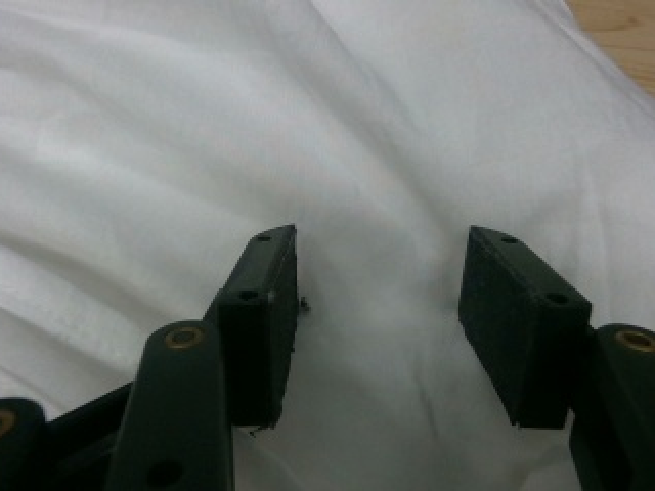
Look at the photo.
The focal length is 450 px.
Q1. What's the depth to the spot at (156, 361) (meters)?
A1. 0.06 m, roughly.

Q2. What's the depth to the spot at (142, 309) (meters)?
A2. 0.11 m, roughly.

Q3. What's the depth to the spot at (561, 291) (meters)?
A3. 0.07 m, roughly.

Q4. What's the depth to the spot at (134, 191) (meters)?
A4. 0.14 m, roughly.

